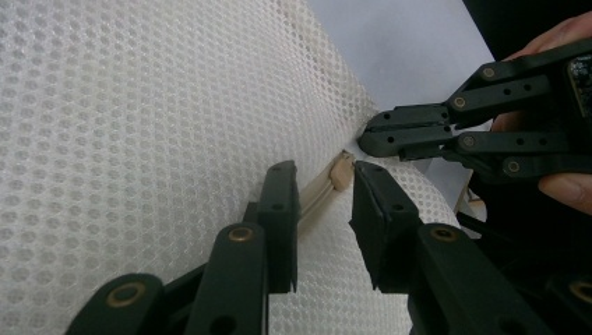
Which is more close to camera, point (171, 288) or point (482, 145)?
Point (171, 288)
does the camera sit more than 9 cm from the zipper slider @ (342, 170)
Yes
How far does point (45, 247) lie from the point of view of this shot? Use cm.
8 cm
